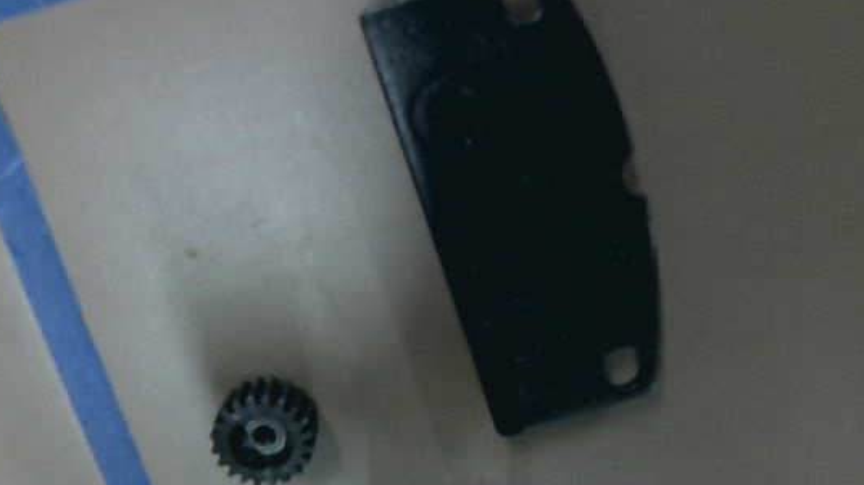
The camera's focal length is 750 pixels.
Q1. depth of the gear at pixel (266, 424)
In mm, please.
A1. 157 millimeters

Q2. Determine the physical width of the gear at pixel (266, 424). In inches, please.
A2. 0.8 inches

